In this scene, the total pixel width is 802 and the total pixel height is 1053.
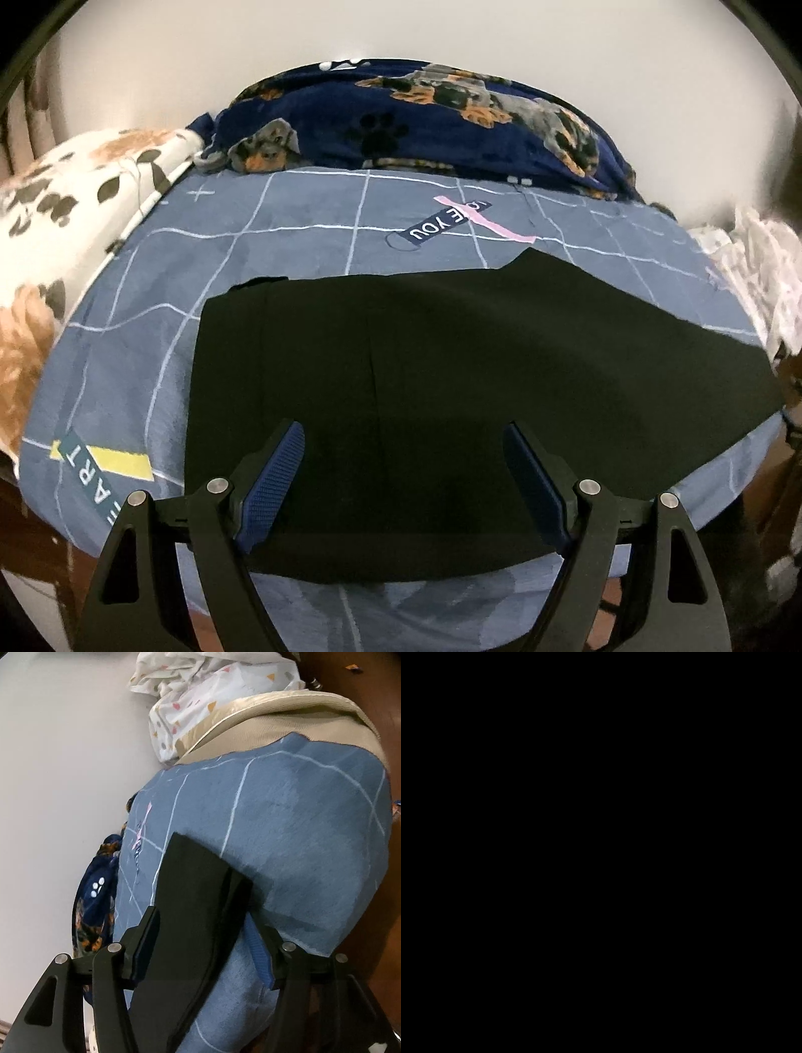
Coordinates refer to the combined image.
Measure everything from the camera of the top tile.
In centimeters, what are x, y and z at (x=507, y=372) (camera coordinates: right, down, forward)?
(6.4, 1.9, 17.8)

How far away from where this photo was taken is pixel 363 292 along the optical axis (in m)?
0.20

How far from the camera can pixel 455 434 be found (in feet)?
0.49

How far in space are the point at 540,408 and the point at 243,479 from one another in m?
0.16

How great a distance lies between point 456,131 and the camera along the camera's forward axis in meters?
0.35

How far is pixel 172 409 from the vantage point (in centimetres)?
14.5

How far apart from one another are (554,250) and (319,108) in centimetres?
36.8

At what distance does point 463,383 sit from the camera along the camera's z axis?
17.0 centimetres

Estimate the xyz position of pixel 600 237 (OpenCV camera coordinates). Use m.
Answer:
(0.287, -0.146, 0.359)

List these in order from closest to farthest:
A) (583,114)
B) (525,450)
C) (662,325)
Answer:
(525,450) < (662,325) < (583,114)

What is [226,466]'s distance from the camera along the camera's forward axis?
12.4 centimetres

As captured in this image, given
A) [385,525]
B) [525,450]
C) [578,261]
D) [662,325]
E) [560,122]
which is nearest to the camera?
[525,450]

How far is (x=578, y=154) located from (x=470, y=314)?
0.43 metres

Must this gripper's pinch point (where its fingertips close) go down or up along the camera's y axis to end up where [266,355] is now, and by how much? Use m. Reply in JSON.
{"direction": "up", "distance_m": 0.025}

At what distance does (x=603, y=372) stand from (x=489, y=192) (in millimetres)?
303

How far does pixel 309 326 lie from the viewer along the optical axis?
0.18 metres

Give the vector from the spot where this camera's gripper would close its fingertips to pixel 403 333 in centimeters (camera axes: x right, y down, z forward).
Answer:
(0.2, -3.8, 5.4)

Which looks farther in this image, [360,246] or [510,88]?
[510,88]

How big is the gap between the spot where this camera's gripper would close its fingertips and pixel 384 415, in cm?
2.4

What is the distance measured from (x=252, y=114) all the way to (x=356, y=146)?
217mm

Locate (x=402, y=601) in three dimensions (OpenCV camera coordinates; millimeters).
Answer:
(0, 128, 110)

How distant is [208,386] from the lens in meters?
0.15

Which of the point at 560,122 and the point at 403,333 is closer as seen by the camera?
the point at 403,333

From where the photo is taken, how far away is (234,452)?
129 mm

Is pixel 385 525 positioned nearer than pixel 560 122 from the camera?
Yes

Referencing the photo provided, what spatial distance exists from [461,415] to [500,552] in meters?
0.08

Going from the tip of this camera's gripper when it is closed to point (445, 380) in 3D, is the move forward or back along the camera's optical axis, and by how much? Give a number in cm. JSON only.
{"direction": "forward", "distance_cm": 3.9}
